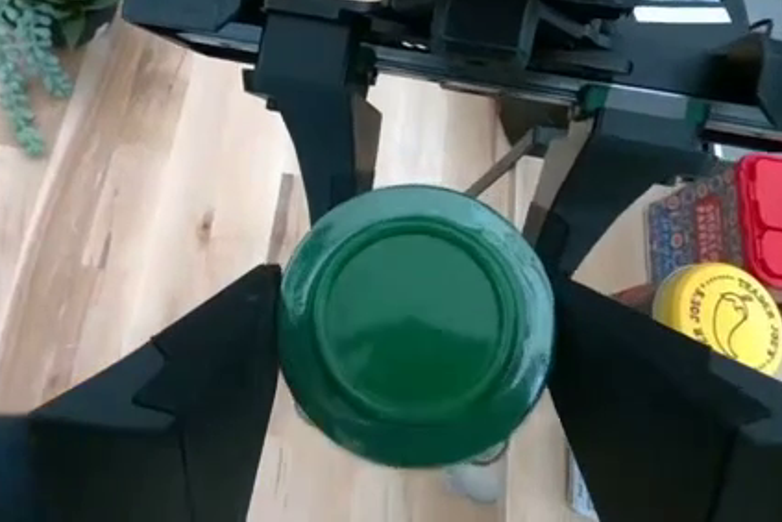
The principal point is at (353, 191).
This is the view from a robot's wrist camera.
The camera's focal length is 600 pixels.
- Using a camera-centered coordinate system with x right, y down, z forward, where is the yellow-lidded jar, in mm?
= (136, 42, 228)
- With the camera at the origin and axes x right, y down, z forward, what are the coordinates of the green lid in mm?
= (9, 18, 91)
